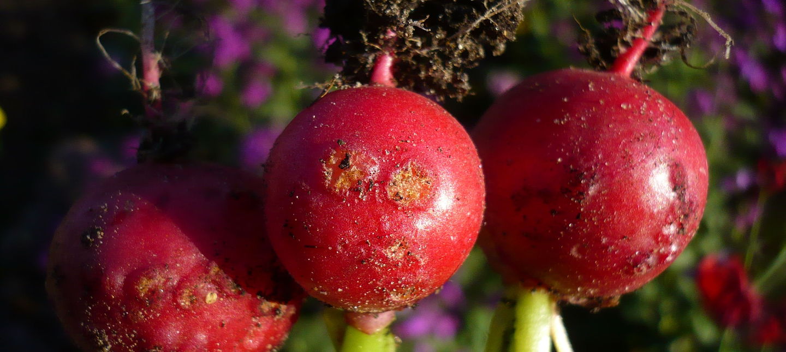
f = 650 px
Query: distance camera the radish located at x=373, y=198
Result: Approx. 7.6 cm.
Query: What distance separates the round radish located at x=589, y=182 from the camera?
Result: Approx. 8.6 cm.
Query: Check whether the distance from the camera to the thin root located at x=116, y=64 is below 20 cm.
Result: Yes.
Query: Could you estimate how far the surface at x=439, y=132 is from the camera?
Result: Approx. 8.1 cm.
